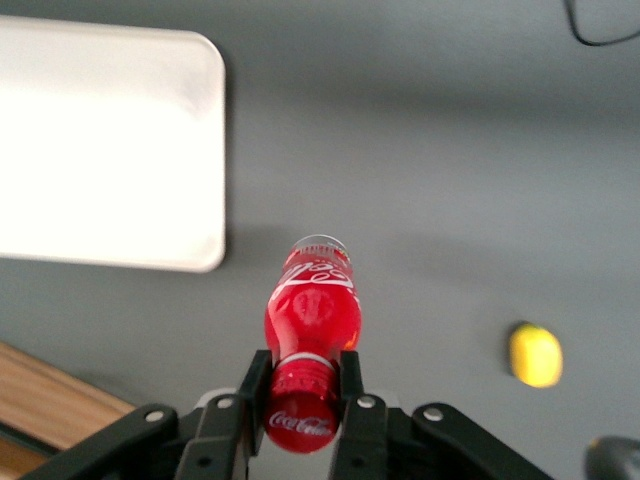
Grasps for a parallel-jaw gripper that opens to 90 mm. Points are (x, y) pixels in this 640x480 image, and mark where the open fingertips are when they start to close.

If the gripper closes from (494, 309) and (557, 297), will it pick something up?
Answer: No

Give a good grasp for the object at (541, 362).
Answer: [[497, 355], [563, 346]]

